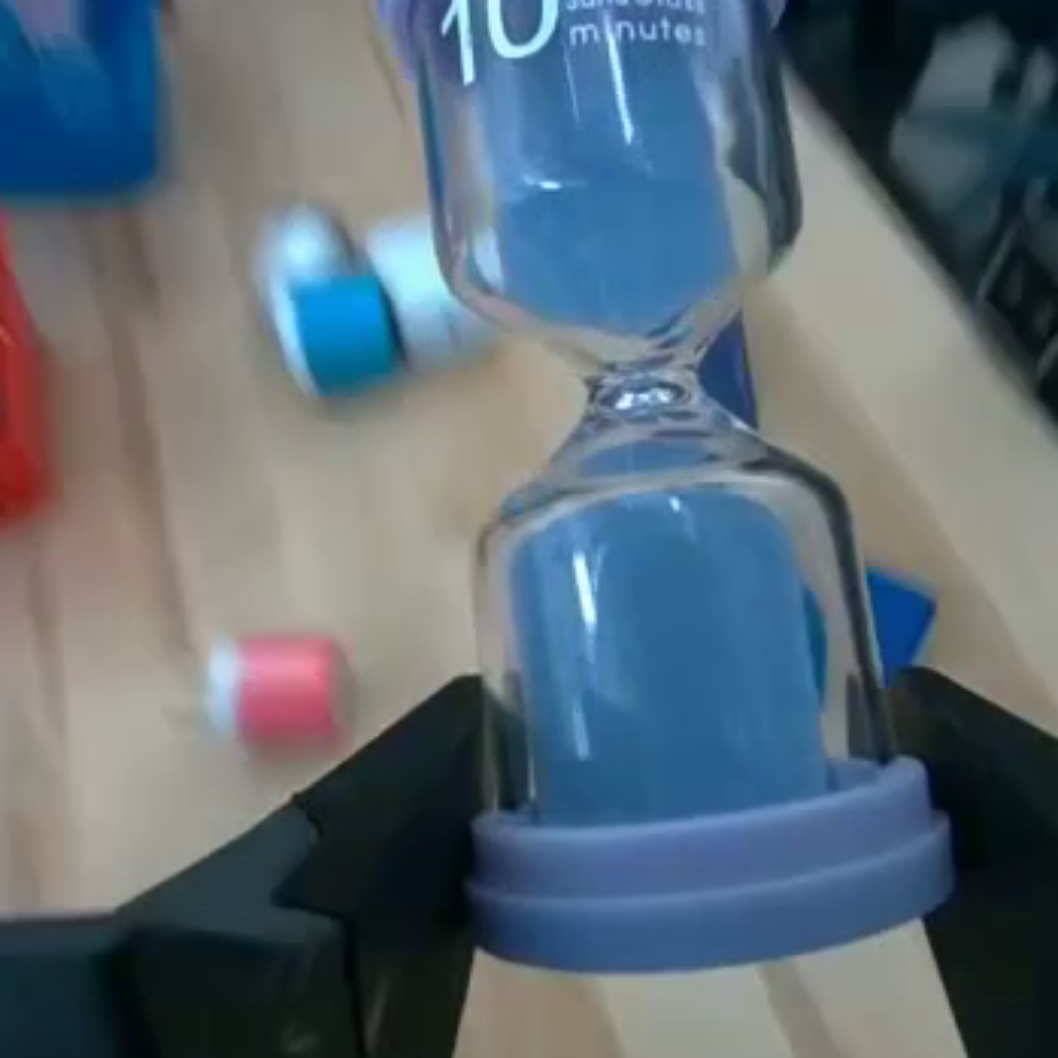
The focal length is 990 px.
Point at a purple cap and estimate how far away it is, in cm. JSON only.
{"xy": [774, 880], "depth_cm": 7.0}
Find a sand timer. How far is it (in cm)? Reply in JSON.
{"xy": [713, 832], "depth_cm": 7.1}
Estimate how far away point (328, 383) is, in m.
0.362
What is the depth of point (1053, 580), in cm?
33.1
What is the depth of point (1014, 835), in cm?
7.6
